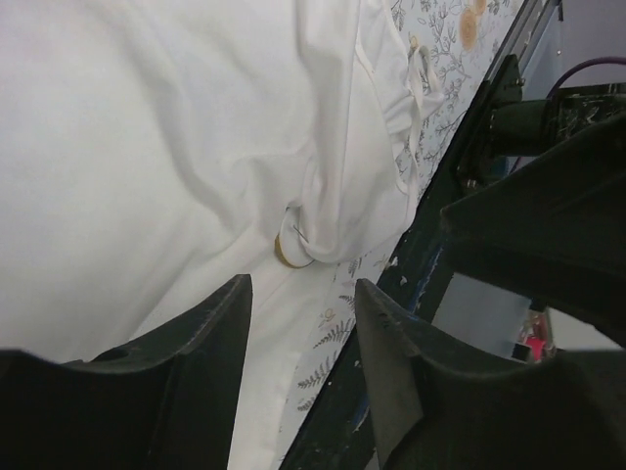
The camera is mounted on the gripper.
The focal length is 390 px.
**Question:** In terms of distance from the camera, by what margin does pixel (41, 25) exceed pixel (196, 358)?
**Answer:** Seen from the camera, pixel (41, 25) lies further off than pixel (196, 358) by about 0.061 m.

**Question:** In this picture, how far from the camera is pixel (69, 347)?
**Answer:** As far as I can tell, pixel (69, 347) is 0.163 m from the camera.

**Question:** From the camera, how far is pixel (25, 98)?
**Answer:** As far as I can tell, pixel (25, 98) is 0.139 m from the camera.

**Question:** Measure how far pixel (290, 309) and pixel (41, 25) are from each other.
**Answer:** The distance of pixel (290, 309) from pixel (41, 25) is about 0.194 m.

